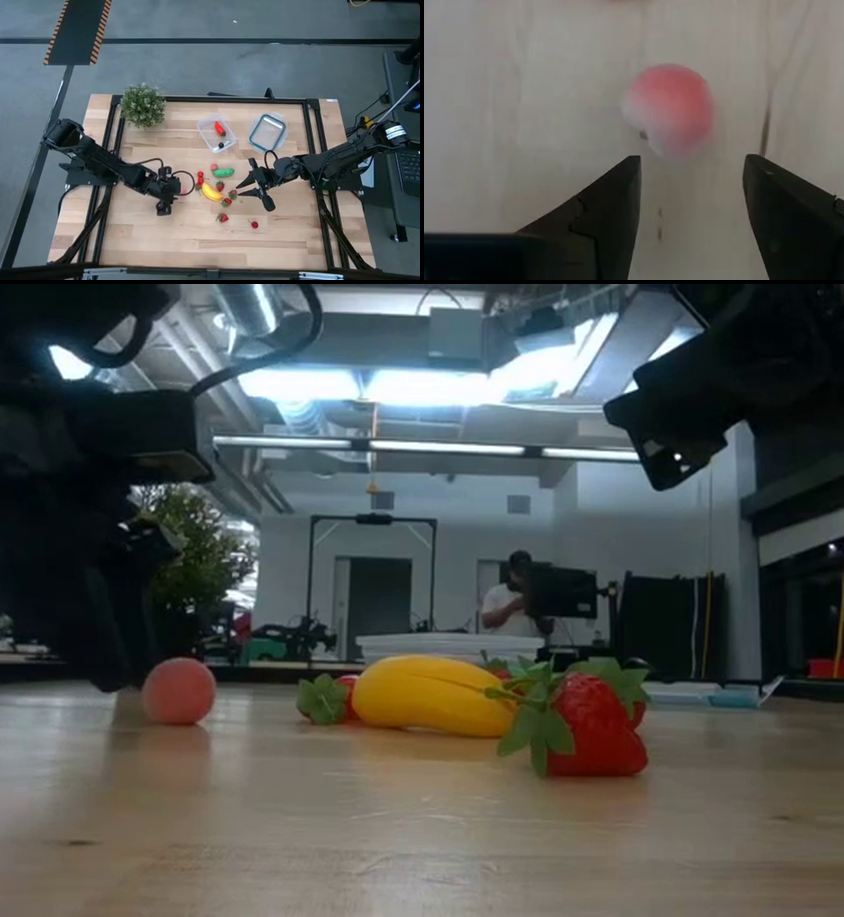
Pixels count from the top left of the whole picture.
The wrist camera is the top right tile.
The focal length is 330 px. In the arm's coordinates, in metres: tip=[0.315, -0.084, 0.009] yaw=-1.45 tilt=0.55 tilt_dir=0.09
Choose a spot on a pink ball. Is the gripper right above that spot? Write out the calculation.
Pink ball: at (669, 109)
Going straight down, the gripper lands at: (680, 172)
Error right in the picture ≈ -0.006 m
Error up in the picture ≈ 0.019 m
Picture right, in the arm's axes = (cos(yaw), sin(yaw)) = (cos(-1.45), sin(-1.45)) = (0.121, -0.993)
Picture up, in the arm's axes = (-sin(yaw), cos(yaw)) = (0.993, 0.121)
Move = error right · picture right + error up · picture up = -0.006 · (0.121, -0.993) + 0.019 · (0.993, 0.121) = (0.018, 0.008) m
Target = tip + move = (0.315, -0.084) + (0.018, 0.008) = (0.333, -0.076) m
Distance to move = √(0.018² + 0.008²) = 0.01970 m
Lined up (within 0.02 m)? 0.01970 < 0.02, so yes
